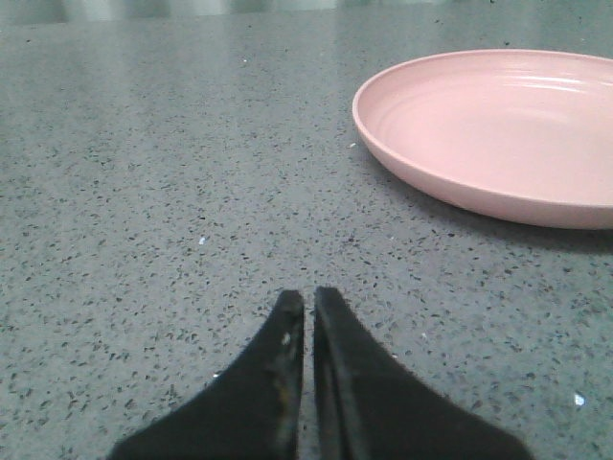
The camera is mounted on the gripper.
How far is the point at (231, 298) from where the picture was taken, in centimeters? ~18.9 cm.
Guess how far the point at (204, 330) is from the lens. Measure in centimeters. ~17.6 cm.
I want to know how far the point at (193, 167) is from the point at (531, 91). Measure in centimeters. ~23.4 cm.
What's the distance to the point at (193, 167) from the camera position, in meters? ~0.282 m.
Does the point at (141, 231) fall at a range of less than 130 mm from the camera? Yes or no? No.
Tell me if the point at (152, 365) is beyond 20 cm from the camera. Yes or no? No.
